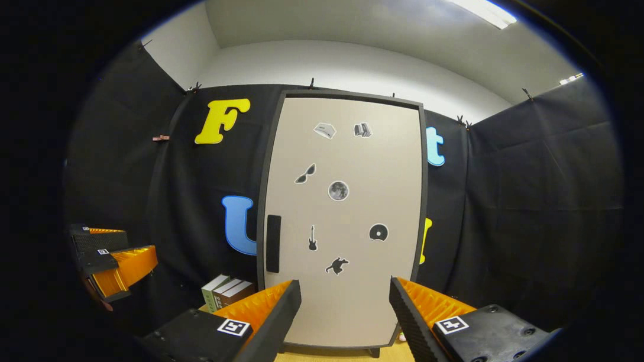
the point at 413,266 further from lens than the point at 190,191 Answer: no
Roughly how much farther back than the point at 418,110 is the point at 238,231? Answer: Estimated 0.314 metres.
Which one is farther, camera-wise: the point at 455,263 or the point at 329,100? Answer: The point at 455,263 lies farther out.
